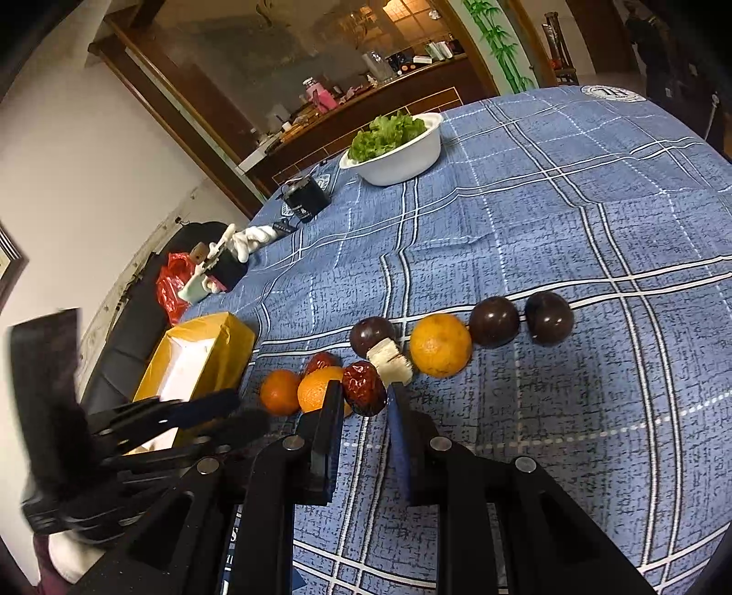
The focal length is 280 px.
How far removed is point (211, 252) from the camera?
40.5 cm

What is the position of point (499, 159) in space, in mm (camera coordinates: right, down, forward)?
(151, -172, 247)

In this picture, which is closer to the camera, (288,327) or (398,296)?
(398,296)

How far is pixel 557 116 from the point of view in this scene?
226mm

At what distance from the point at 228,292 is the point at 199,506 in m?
0.426

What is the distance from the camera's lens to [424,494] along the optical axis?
0.199 ft

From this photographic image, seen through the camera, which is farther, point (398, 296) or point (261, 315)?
point (261, 315)

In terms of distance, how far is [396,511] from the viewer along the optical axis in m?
0.113

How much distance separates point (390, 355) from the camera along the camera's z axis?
0.146m

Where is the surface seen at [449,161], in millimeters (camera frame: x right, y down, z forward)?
(106, -187, 292)

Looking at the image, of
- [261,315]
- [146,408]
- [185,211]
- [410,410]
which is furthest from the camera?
[185,211]

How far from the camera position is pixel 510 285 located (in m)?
0.155

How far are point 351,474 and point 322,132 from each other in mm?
1204

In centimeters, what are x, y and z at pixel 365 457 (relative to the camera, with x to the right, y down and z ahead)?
(0.2, 7.8, 14.3)

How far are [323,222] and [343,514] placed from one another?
319mm

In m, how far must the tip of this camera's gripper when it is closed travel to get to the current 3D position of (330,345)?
0.086

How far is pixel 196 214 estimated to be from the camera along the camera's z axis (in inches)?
57.98

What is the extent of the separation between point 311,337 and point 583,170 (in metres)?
0.289

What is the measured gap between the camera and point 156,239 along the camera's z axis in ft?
4.126

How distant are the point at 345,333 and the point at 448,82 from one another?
3.360ft

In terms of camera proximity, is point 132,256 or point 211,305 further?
point 132,256

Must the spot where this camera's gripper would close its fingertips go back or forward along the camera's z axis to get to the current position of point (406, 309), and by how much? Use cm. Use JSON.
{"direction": "forward", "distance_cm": 6.4}

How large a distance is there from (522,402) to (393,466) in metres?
0.073

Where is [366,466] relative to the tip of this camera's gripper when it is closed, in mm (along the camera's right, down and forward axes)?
(1, 46, 10)

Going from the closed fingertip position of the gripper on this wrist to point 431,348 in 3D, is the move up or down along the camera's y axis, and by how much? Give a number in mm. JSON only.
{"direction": "up", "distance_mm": 21}

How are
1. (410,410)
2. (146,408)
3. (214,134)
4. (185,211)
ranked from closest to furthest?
(410,410), (146,408), (214,134), (185,211)

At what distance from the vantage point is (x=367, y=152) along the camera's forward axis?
31.1cm
